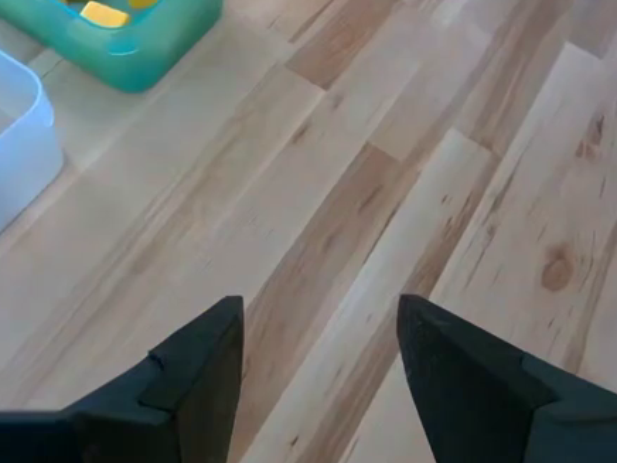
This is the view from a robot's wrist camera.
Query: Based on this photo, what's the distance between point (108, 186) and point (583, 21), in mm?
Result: About 407 mm
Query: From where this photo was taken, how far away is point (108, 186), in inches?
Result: About 10.9 in
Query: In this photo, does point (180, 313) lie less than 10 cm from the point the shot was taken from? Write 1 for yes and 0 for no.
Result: 0
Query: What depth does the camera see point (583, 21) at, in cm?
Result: About 40.2 cm
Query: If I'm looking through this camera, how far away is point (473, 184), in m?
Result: About 0.319 m
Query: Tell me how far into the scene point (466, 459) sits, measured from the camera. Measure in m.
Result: About 0.076 m
